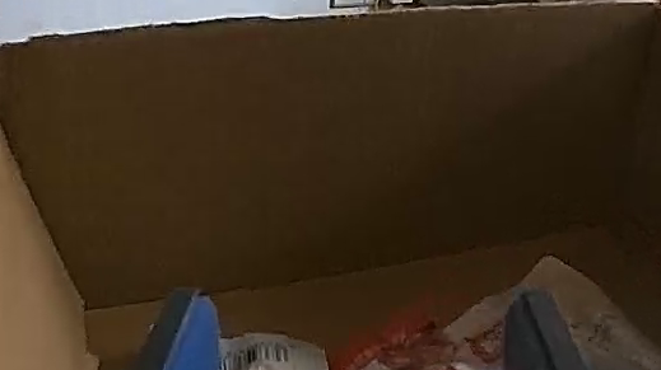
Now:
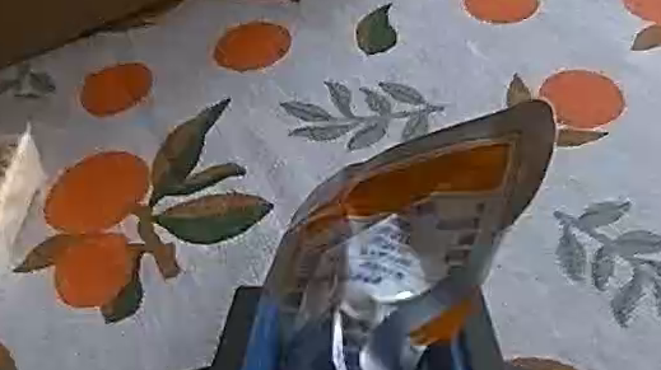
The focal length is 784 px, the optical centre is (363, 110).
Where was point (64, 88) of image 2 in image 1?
out of view
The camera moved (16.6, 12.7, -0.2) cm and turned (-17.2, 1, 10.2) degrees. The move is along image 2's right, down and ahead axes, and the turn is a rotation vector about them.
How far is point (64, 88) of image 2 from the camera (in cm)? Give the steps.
In image 1: out of view, so can't triangulate
Depth by eye ≈ 20.2 cm
